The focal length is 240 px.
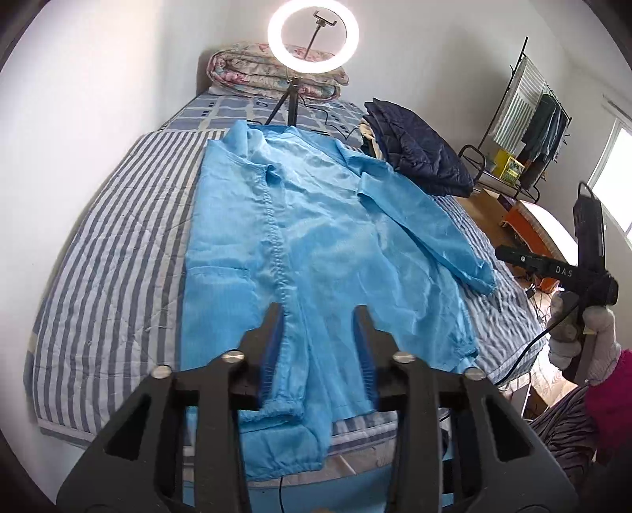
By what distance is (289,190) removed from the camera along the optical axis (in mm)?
467

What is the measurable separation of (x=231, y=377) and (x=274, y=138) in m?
0.636

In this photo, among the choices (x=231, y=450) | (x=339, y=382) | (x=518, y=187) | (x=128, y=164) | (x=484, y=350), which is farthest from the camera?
(x=518, y=187)

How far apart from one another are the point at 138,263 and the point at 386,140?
617 mm

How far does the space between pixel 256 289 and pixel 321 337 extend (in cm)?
10.1

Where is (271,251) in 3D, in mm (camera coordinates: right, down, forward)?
(-65, 3, 340)

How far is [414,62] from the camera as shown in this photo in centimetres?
143.4

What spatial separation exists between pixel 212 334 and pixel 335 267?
0.198m

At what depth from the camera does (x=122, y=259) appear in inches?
10.54

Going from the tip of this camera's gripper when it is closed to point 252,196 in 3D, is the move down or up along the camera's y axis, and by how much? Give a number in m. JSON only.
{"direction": "up", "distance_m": 0.132}

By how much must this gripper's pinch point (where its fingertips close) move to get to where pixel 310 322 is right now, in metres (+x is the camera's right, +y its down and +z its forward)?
(-0.009, 0.055, 0.158)

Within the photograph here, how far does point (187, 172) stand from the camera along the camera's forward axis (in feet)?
1.456

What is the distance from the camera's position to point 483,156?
1.698 meters

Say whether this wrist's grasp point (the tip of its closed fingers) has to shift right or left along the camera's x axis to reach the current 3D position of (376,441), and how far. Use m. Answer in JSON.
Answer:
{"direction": "right", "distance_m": 0.067}

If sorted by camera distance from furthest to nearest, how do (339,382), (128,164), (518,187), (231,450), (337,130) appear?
1. (518,187)
2. (337,130)
3. (128,164)
4. (339,382)
5. (231,450)

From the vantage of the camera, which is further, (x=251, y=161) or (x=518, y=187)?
(x=518, y=187)

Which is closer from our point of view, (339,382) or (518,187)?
(339,382)

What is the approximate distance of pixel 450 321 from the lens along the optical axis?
34.2cm

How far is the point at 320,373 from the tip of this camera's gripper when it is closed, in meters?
0.152

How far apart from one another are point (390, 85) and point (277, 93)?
41.68 inches

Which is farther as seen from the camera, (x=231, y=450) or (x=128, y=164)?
(x=128, y=164)

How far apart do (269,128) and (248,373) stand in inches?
29.31

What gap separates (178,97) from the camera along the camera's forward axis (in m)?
0.777

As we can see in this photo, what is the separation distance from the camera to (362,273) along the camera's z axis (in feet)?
1.203

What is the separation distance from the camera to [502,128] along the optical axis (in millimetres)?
1567

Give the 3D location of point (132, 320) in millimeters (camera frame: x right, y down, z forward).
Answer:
(-223, 85, 221)

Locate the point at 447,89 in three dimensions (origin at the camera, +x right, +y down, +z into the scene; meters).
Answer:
(1.171, -1.451, 1.624)
